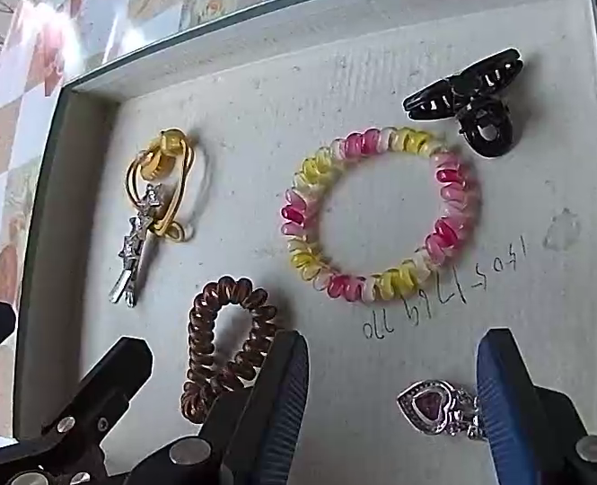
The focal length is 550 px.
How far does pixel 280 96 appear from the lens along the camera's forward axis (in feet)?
0.785

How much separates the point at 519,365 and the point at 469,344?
72 millimetres

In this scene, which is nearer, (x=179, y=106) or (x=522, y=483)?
(x=522, y=483)

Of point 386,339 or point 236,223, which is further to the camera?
point 236,223

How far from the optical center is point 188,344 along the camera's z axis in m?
0.225

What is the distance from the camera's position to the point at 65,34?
395 millimetres

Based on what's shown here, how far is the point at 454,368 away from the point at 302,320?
63mm

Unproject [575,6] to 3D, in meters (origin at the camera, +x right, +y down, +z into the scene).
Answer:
(0.097, -0.085, 0.166)

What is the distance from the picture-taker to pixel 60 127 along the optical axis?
0.308 meters

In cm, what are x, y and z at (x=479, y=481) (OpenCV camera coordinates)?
(5.6, 7.8, 15.9)

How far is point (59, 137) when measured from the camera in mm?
308

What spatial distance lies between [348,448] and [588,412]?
85mm

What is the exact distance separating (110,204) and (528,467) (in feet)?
0.903

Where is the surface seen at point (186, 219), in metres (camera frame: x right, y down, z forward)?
(-0.054, -0.010, 0.259)

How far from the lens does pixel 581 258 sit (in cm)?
15.3

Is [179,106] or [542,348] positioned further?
[179,106]

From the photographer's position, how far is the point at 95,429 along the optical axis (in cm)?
17.1

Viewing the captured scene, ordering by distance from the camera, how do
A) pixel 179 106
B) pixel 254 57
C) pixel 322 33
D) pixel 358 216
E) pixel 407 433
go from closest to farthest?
pixel 407 433, pixel 358 216, pixel 322 33, pixel 254 57, pixel 179 106

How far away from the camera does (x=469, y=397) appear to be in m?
0.163

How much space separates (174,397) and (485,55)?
0.646 ft

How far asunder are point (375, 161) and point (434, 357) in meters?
0.075

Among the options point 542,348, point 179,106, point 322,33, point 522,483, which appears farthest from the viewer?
point 179,106

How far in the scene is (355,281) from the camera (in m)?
0.191
